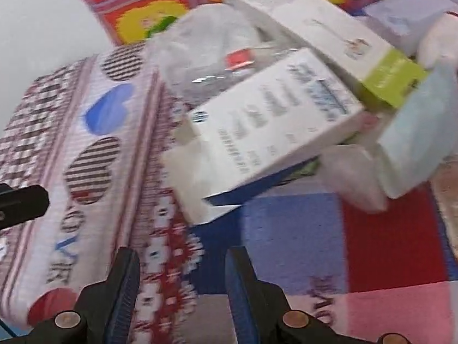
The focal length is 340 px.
estimated width of the box at column 236, row 144 (cm): 8
the box at column 236, row 144 camera range (cm): 24
